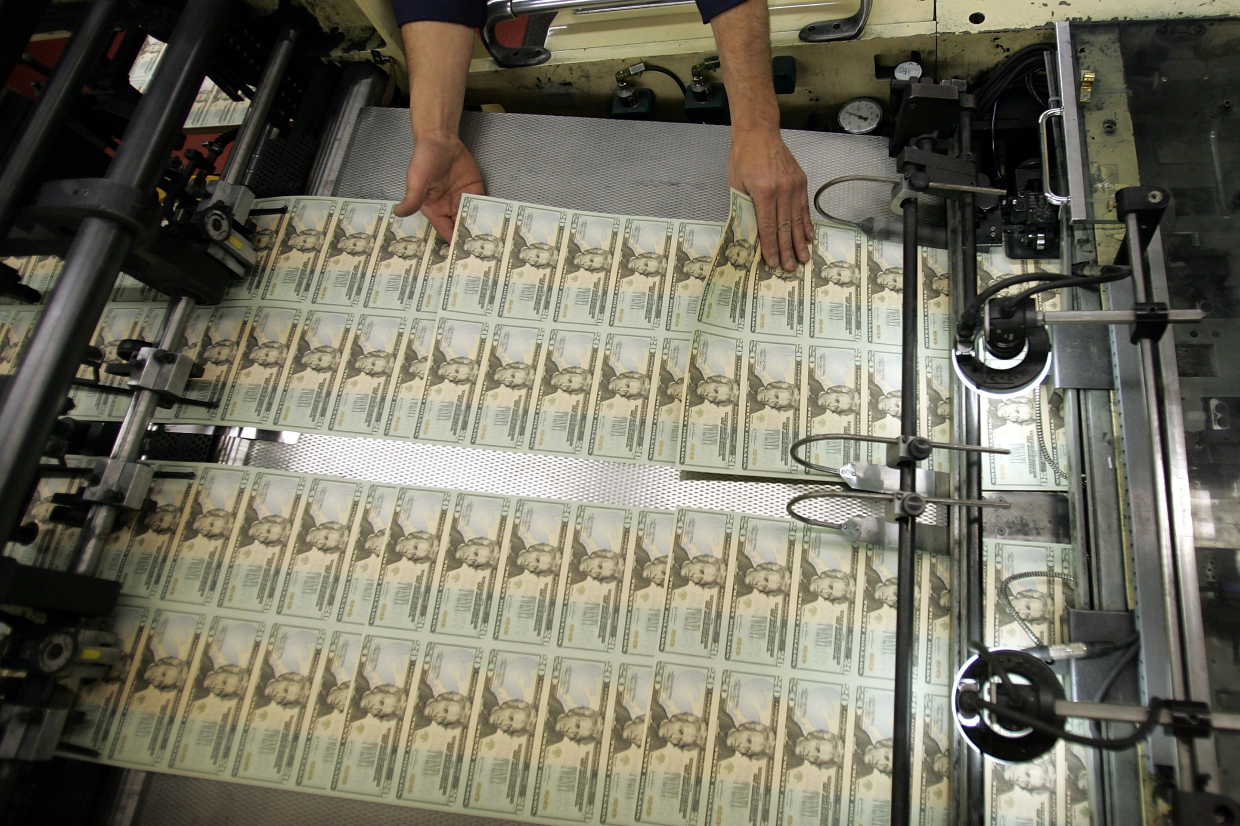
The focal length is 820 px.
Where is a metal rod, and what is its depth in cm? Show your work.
Position in the image: (1160, 494)
Opposite edges: (1135, 217), (1189, 787)
Apparent span = √((1189 - 1135)² + (787 - 217)²) = 573 px
Actual span ≈ 56.3 cm
Depth = focal length · actual span / apparent span = 820 · 56.3 / 573 = 80.6 cm
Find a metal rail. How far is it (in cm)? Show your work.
Position in the image: (128, 446)
Opposite edges: (81, 572), (182, 297)
Apparent span = √((182 - 81)² + (572 - 297)²) = 293 px
Actual span ≈ 37.4 cm
Depth = focal length · actual span / apparent span = 820 · 37.4 / 293 = 104.7 cm
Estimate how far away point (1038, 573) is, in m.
0.927
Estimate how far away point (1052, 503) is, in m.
0.968
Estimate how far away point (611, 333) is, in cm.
109.8
